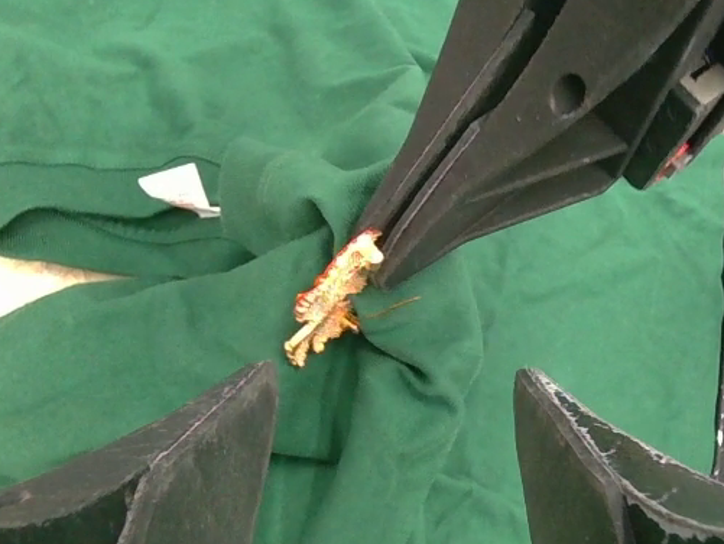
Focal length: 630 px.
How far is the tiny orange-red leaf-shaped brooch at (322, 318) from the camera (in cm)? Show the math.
Real size ~ 3.9 cm
Edge pixels: (288, 355), (382, 254)
Size in the image = sqrt((382 - 288)**2 + (355 - 254)**2) = 138 px
Depth = focal length * real size / size in the image = 630 * 3.9 / 138 = 17.8 cm
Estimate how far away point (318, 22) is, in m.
0.317
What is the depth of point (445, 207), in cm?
15.9
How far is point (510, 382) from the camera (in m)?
0.336
